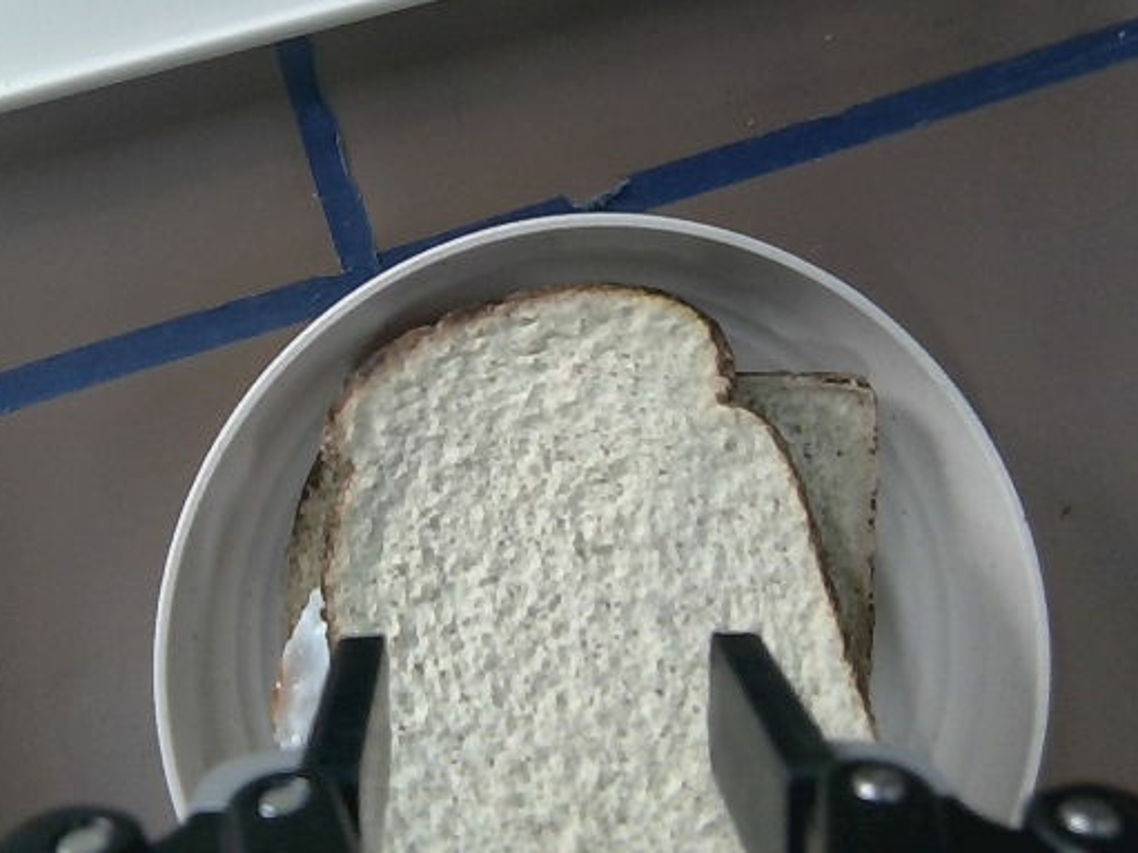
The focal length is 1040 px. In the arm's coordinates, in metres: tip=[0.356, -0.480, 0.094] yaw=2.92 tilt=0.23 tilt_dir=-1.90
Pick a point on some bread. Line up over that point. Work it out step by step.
Bread: at (577, 540)
Where the gripper would land: (525, 634)
Error right in the picture ~ 0.011 m
Error up in the picture ~ 0.018 m
Picture right, in the arm's axes = (cos(yaw), sin(yaw)) = (cos(2.92), sin(2.92)) = (-0.976, 0.220)
Picture up, in the arm's axes = (-sin(yaw), cos(yaw)) = (-0.220, -0.976)
Move = error right * picture right + error up * picture up = 0.011 * (-0.976, 0.220) + 0.018 * (-0.220, -0.976) = (-0.015, -0.015) m
New position = tip + move = (0.356, -0.480) + (-0.015, -0.015) = (0.341, -0.495) m
Distance to move = sqrt((-0.015)**2 + (-0.015)**2) = 0.021 m
Lined up already (within 0.02 m)? 0.021 >= 0.02, so no
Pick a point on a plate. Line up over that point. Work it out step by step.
Plate: at (234, 566)
Where the gripper would land: (525, 634)
Error right in the picture ~ -0.063 m
Error up in the picture ~ 0.012 m
Picture right, in the arm's axes = (cos(yaw), sin(yaw)) = (cos(2.92), sin(2.92)) = (-0.976, 0.220)
Picture up, in the arm's axes = (-sin(yaw), cos(yaw)) = (-0.220, -0.976)
Move = error right * picture right + error up * picture up = -0.063 * (-0.976, 0.220) + 0.012 * (-0.220, -0.976) = (0.059, -0.026) m
New position = tip + move = (0.356, -0.480) + (0.059, -0.026) = (0.415, -0.506) m
Distance to move = sqrt(0.059**2 + (-0.026)**2) = 0.064 m
Lined up already (within 0.02 m)? 0.064 >= 0.02, so no
